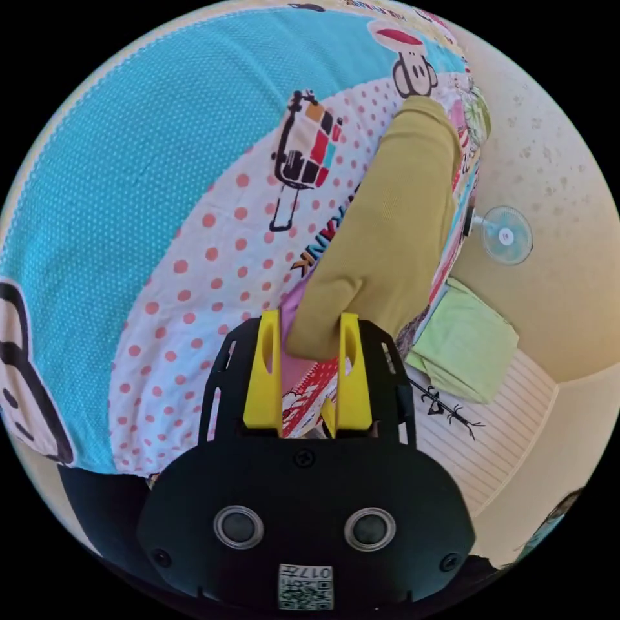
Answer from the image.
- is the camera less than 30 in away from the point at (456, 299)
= Nope
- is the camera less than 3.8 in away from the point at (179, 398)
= Nope
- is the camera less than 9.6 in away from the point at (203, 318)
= Yep
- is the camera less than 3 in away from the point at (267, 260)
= Nope
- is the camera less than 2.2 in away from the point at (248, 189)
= Nope
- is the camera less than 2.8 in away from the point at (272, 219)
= Nope
